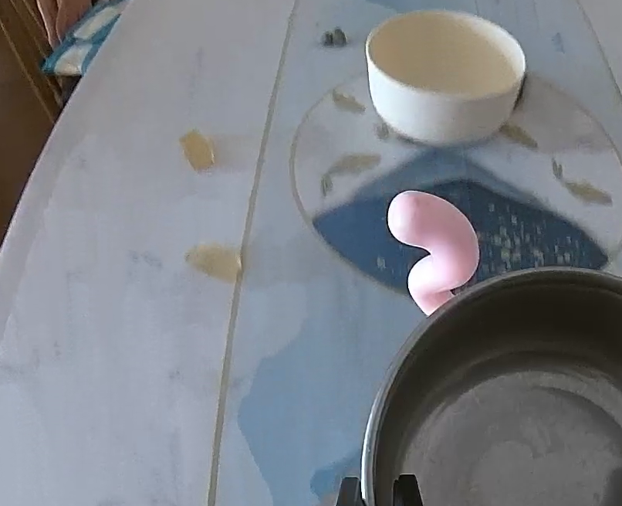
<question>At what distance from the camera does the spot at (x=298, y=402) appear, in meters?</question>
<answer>0.316</answer>
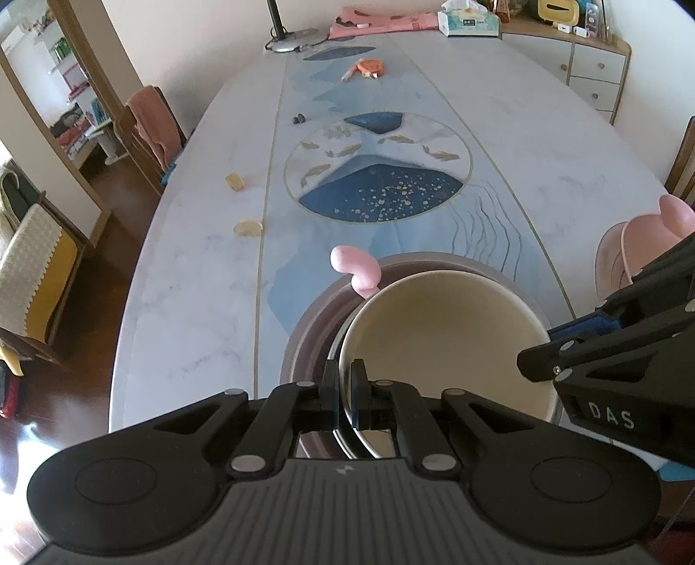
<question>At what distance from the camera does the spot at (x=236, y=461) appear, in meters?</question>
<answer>0.058</answer>
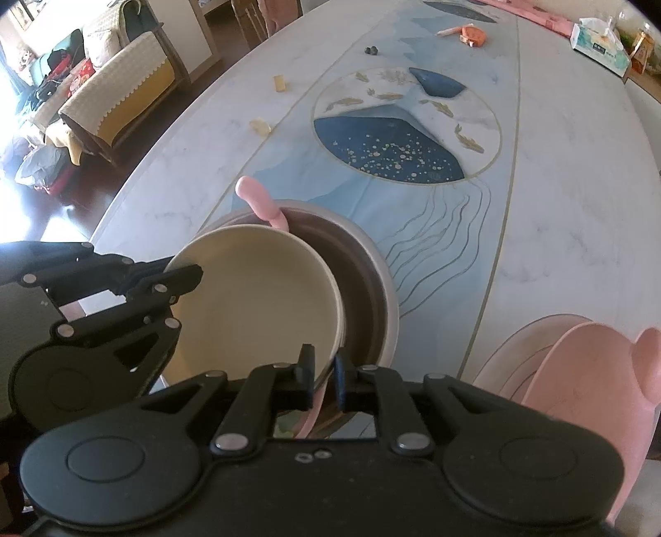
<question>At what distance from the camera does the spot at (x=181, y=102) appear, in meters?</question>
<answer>1.689</answer>
